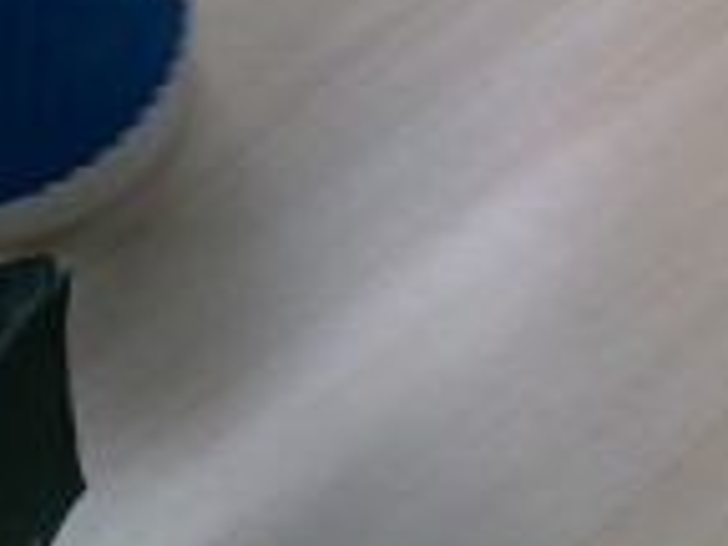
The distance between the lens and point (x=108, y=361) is 15.2 cm.
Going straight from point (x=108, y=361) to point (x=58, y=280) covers 6.0 cm.
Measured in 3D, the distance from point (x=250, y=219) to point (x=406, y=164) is 2.5 cm.
